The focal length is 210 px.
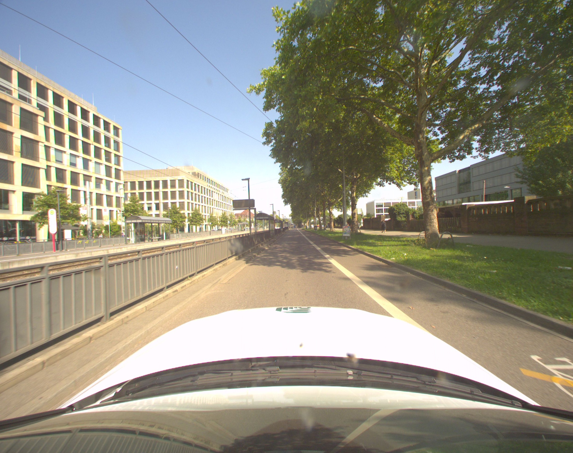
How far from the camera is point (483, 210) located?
17679 millimetres

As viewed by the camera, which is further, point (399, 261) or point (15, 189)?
point (15, 189)

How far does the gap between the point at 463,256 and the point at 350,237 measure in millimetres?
12022

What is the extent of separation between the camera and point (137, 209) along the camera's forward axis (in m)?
38.7

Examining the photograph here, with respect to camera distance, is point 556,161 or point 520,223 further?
point 556,161

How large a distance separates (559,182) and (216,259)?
1290 inches

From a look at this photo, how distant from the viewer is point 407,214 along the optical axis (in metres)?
28.8

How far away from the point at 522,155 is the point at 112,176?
245 feet

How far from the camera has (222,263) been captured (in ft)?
25.8

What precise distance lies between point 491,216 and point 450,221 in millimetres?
4295

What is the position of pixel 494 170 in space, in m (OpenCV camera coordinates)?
(50.08, -13.20, 52.70)

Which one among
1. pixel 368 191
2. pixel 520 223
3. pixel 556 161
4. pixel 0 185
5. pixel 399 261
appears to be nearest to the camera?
pixel 399 261

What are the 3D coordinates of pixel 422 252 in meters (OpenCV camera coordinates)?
(5.52, 1.14, 9.00)

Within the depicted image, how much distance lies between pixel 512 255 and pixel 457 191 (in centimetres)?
7285

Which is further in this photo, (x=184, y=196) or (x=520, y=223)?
(x=184, y=196)

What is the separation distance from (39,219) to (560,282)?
4179cm

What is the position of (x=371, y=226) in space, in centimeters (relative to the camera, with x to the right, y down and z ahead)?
(1612, 29, 4274)

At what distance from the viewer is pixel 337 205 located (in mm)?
57794

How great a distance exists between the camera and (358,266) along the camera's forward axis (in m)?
7.62

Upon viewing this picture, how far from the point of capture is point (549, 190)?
72.1ft

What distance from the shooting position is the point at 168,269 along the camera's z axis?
4.72 metres

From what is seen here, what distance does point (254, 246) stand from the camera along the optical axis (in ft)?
47.2

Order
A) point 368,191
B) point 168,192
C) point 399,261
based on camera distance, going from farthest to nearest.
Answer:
point 168,192, point 368,191, point 399,261
